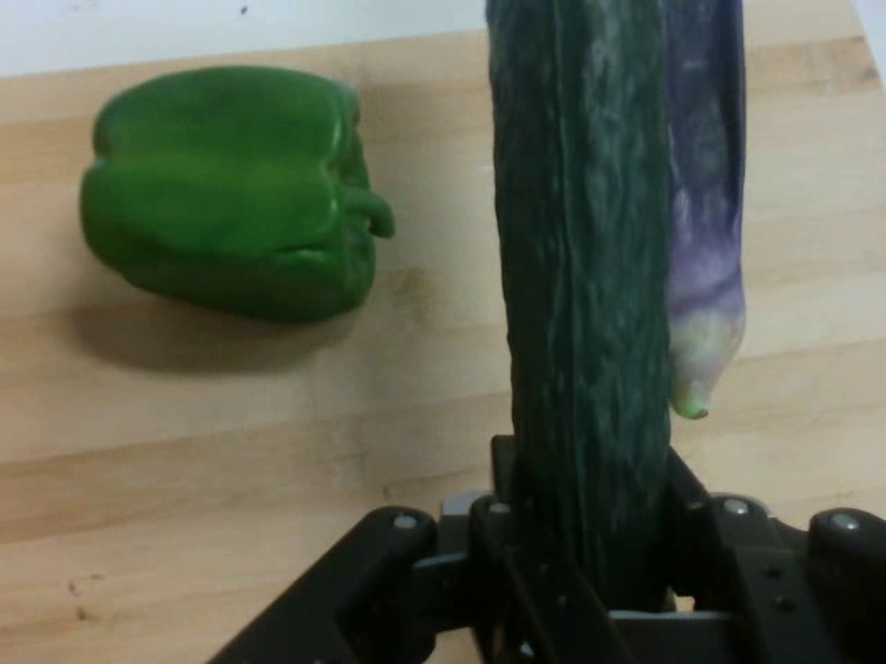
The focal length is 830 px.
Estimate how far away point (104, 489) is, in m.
0.245
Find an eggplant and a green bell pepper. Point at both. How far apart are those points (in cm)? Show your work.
Eggplant: pixel (708, 209), depth ≈ 25.2 cm
Green bell pepper: pixel (227, 190), depth ≈ 22.1 cm
Difference across the image ≈ 13.6 cm
Depth difference = 25.2 − 22.1 = 3.1 cm
Distance = √(difference across the image² + depth difference²) = √(13.6² + 3.1²) = 13.9 cm
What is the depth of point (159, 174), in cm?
22.2
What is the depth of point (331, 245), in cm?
22.4
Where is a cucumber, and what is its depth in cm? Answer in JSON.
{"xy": [582, 277], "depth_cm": 13.5}
